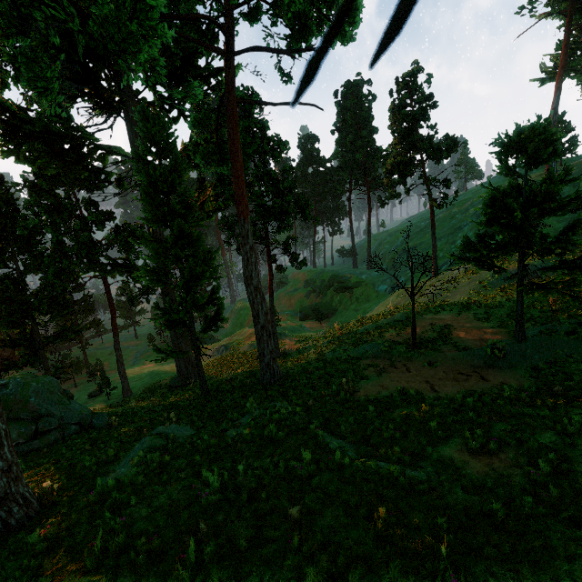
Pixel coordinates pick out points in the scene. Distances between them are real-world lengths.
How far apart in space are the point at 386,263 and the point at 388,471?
195 feet

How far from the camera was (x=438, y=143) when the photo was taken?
34.9m

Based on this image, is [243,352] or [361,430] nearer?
[361,430]

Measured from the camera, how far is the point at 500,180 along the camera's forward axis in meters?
64.2

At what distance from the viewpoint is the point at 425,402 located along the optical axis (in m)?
10.6

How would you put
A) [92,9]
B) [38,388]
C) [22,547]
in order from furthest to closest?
1. [38,388]
2. [92,9]
3. [22,547]

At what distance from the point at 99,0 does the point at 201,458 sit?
13116 millimetres

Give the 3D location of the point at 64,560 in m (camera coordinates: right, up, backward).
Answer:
(-4.34, -5.15, -5.56)

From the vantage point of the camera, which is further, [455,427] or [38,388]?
[38,388]

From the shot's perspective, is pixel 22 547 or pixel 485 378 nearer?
pixel 22 547

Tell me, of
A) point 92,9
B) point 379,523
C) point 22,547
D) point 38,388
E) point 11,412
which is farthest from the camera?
point 38,388

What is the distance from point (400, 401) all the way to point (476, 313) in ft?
37.7

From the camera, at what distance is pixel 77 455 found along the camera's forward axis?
11617 mm

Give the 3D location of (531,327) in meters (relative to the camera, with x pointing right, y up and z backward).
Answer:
(12.46, -1.91, -15.08)

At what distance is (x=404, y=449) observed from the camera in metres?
8.12

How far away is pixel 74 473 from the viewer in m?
9.58

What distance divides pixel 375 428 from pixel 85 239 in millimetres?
29404

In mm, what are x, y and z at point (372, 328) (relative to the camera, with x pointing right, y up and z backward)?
(5987, -2776, -21406)

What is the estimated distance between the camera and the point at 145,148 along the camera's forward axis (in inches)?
613

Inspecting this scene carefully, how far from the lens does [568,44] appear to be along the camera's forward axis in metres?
44.6

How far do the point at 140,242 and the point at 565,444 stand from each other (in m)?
18.3

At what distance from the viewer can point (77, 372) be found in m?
48.4

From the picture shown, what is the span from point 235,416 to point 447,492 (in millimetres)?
8410
